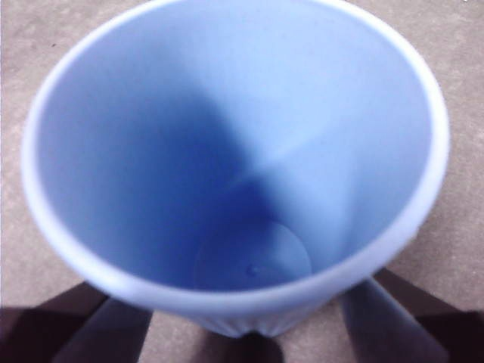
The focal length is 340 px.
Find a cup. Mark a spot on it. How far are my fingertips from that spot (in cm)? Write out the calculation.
Where the fingertips would meet: pixel (247, 246), depth ≈ 13.4 cm
Cup: pixel (232, 158), depth ≈ 12.6 cm
Ahead = object depth - fingertip depth = 12.6 - 13.4 = -0.8 cm
Right of the fingertips ≈ -0.6 cm
Down from the fingertips ≈ -3.4 cm
Total distance = √(ahead² + right² + down²) = √((-0.8)² + (-0.6)² + (-3.4)²) = 3.5 cm
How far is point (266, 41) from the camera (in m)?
0.091
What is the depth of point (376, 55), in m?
0.078
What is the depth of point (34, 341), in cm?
6.6
